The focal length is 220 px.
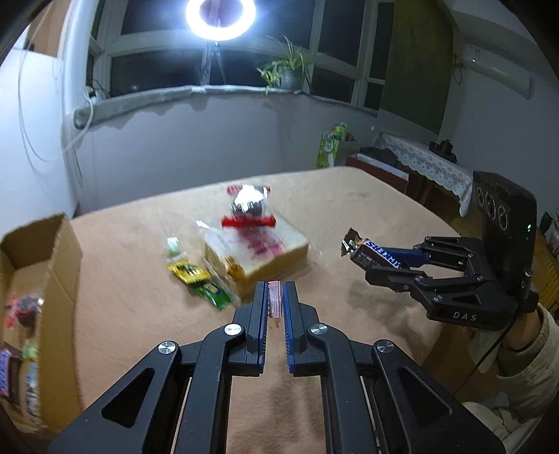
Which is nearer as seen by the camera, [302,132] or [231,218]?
[231,218]

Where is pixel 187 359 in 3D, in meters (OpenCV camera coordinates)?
(-0.033, 0.048, 0.066)

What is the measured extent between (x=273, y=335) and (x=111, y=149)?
0.739 meters

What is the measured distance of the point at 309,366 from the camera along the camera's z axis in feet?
0.218

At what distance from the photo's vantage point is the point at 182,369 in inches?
2.46

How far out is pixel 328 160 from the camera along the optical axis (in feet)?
3.303

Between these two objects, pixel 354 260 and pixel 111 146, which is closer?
pixel 354 260

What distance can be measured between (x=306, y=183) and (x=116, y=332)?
41.6cm

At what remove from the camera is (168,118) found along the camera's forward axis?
0.584m

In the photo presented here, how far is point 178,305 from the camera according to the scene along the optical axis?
0.602 feet

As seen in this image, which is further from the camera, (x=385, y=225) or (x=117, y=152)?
(x=117, y=152)

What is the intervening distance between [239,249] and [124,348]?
14.8cm

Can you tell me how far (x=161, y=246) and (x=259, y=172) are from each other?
730 millimetres

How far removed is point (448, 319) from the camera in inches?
4.07

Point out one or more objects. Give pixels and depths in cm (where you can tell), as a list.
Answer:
- thin pink sachet (274, 302): 10.8 cm
- cardboard box (41, 251)

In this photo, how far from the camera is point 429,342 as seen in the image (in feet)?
0.544

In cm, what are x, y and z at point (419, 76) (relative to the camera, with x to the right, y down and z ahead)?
(105.2, -113.4, 97.3)

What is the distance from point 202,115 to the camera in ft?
2.114
